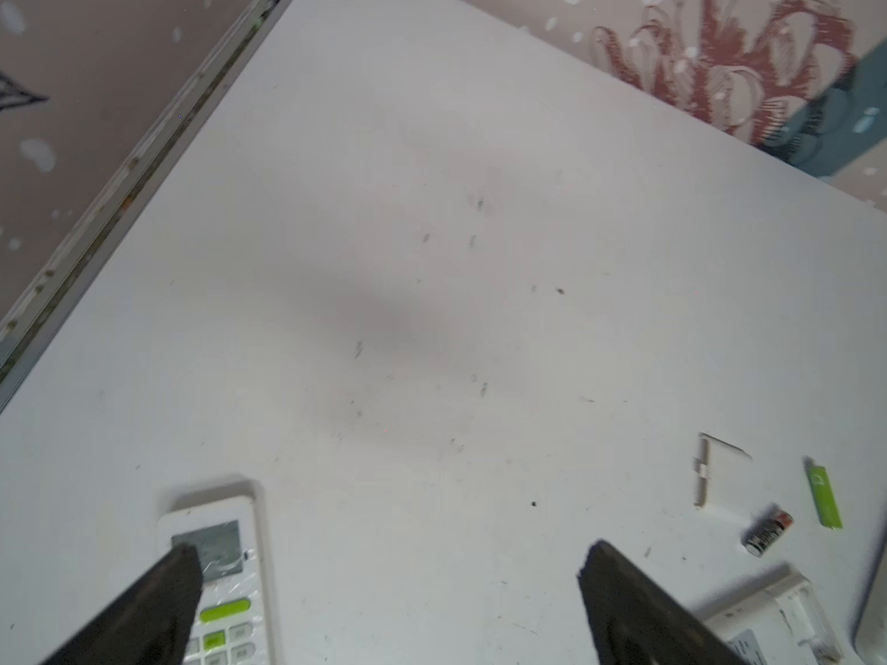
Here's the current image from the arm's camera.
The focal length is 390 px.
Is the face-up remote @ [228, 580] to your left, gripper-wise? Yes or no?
Yes

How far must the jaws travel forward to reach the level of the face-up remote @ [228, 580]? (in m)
0.082

